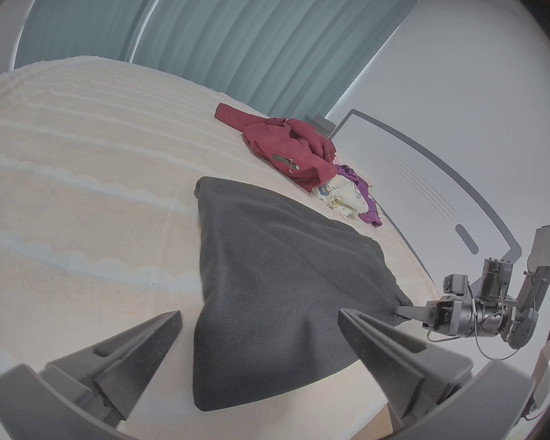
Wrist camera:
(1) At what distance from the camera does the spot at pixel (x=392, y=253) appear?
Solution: Depth: 0.494 m.
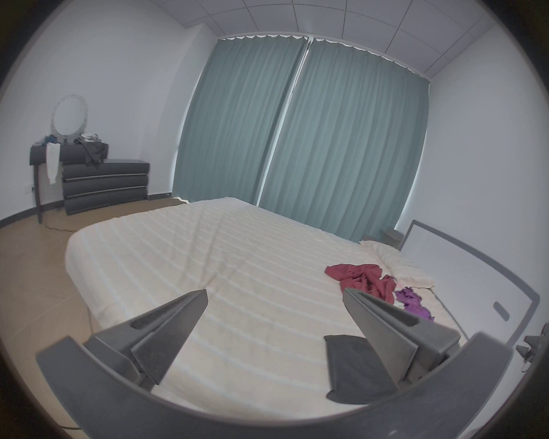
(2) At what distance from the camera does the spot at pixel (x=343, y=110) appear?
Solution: Depth: 1.370 m.
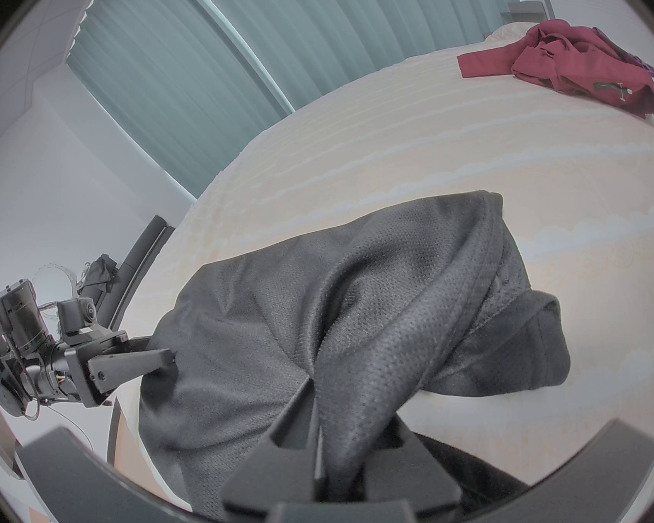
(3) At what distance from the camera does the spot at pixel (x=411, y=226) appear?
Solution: Depth: 0.117 m.
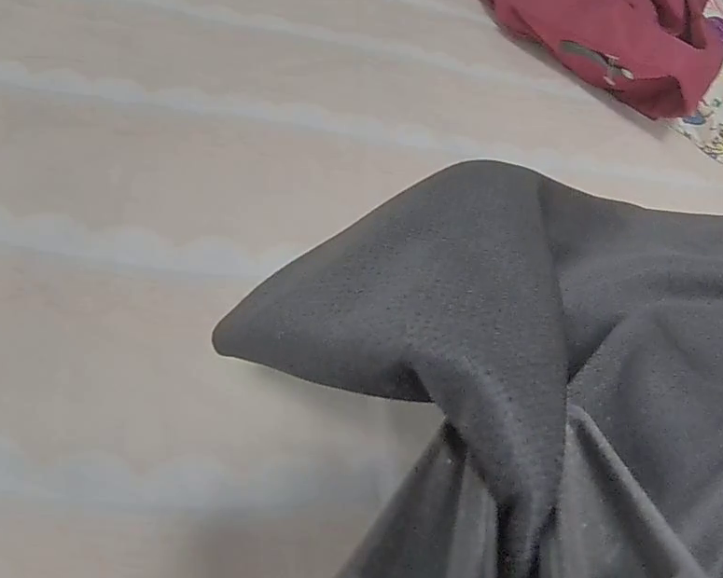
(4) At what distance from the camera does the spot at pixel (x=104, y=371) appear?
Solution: Depth: 0.151 m.
